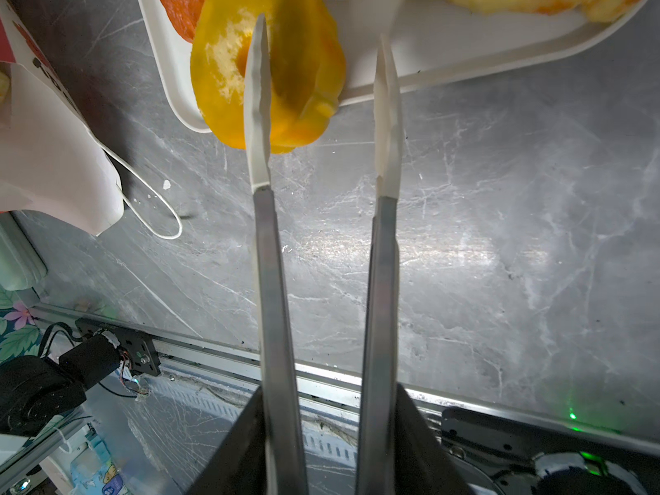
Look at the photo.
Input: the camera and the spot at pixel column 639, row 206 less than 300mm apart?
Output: yes
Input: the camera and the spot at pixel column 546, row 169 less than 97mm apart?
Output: no
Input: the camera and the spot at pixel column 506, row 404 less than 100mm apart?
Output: no
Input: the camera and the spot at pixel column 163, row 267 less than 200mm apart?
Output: no
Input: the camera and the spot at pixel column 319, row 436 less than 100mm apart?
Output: no
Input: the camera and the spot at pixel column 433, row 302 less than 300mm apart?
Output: yes
